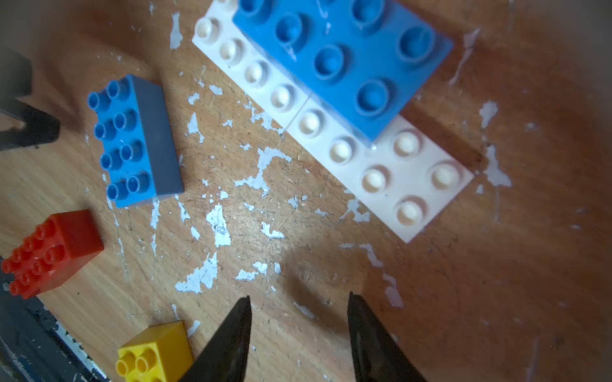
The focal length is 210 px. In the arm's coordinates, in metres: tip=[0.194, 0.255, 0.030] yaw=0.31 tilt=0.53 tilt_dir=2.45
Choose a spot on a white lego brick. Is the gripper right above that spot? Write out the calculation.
White lego brick: at (404, 178)
Going straight down, the gripper lands at: (312, 288)
Error right in the image ≈ 0.041 m
Error up in the image ≈ 0.054 m
Image right, in the arm's axes = (cos(yaw), sin(yaw)) = (cos(0.31), sin(0.31)) = (0.952, 0.305)
Image up, in the arm's axes = (-sin(yaw), cos(yaw)) = (-0.305, 0.952)
Move = error right · image right + error up · image up = 0.041 · (0.952, 0.305) + 0.054 · (-0.305, 0.952) = (0.023, 0.064) m
Target = tip + move = (0.194, 0.255) + (0.023, 0.064) = (0.217, 0.319) m
Distance to move = √(0.023² + 0.064²) = 0.068 m
Lined up (within 0.02 m)? 0.068 ≥ 0.02, so no
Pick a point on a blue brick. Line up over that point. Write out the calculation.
Blue brick: at (132, 130)
Going straight down, the gripper lands at: (312, 288)
Error right in the image ≈ -0.097 m
Error up in the image ≈ 0.078 m
Image right, in the arm's axes = (cos(yaw), sin(yaw)) = (cos(0.31), sin(0.31)) = (0.952, 0.305)
Image up, in the arm's axes = (-sin(yaw), cos(yaw)) = (-0.305, 0.952)
Move = error right · image right + error up · image up = -0.097 · (0.952, 0.305) + 0.078 · (-0.305, 0.952) = (-0.116, 0.045) m
Target = tip + move = (0.194, 0.255) + (-0.116, 0.045) = (0.078, 0.300) m
Distance to move = √((-0.116)² + 0.045²) = 0.124 m
Lined up to begin with (within 0.02 m)? 0.124 ≥ 0.02, so no
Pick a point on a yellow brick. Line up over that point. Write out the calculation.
Yellow brick: at (156, 358)
Going straight down, the gripper lands at: (312, 288)
Error right in the image ≈ -0.086 m
Error up in the image ≈ -0.042 m
Image right, in the arm's axes = (cos(yaw), sin(yaw)) = (cos(0.31), sin(0.31)) = (0.952, 0.305)
Image up, in the arm's axes = (-sin(yaw), cos(yaw)) = (-0.305, 0.952)
Move = error right · image right + error up · image up = -0.086 · (0.952, 0.305) + (-0.042) · (-0.305, 0.952) = (-0.069, -0.066) m
Target = tip + move = (0.194, 0.255) + (-0.069, -0.066) = (0.125, 0.189) m
Distance to move = √((-0.069)² + (-0.066)²) = 0.095 m
Lined up to begin with (within 0.02 m)? 0.095 ≥ 0.02, so no
